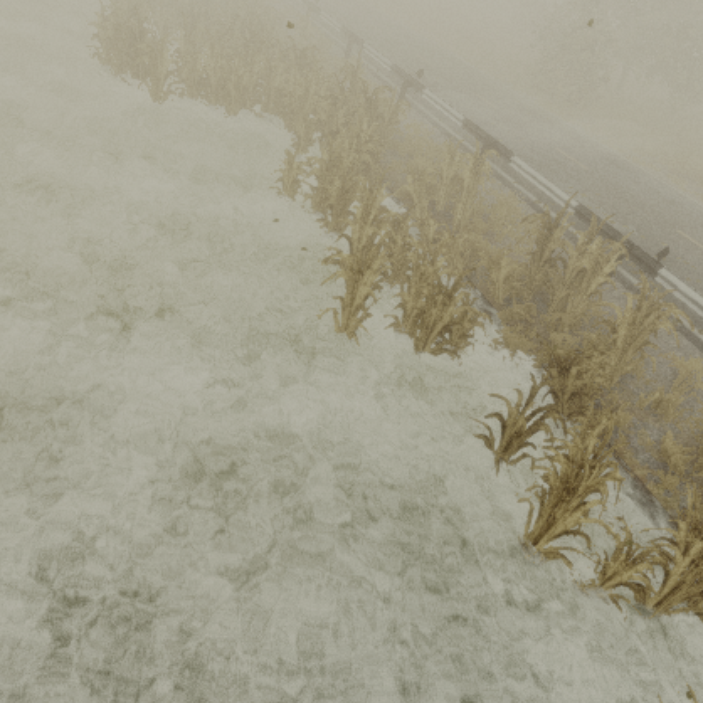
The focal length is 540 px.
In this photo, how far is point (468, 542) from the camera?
248 inches

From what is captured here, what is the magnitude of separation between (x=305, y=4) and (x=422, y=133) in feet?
45.4

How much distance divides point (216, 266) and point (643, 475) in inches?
284

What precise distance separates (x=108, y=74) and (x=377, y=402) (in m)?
12.9

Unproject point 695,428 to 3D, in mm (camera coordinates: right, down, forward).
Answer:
(4848, 1051, 7611)

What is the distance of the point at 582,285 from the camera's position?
8.48m

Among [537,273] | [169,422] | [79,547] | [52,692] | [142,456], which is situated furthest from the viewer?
[537,273]

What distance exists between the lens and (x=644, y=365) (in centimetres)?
896

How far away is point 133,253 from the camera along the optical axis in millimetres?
8914

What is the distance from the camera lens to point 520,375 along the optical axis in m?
8.61

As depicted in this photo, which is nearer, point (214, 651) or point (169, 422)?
point (214, 651)

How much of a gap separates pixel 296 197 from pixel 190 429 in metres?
6.87

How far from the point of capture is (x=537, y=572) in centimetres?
622

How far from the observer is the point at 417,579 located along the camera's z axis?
5.82m

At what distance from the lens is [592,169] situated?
16178 mm

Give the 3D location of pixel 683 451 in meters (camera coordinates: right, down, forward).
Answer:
(4.46, 1.32, 7.27)

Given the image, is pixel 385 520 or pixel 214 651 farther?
pixel 385 520

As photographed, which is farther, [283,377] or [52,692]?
[283,377]

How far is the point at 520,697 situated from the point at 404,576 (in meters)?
1.45

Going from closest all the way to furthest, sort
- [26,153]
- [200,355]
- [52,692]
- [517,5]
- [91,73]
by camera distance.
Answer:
[52,692]
[200,355]
[26,153]
[91,73]
[517,5]

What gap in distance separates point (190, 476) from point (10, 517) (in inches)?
66.3

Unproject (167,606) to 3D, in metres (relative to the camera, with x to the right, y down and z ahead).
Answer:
(-1.66, 2.28, 5.05)

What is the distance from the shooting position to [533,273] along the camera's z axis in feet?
30.3
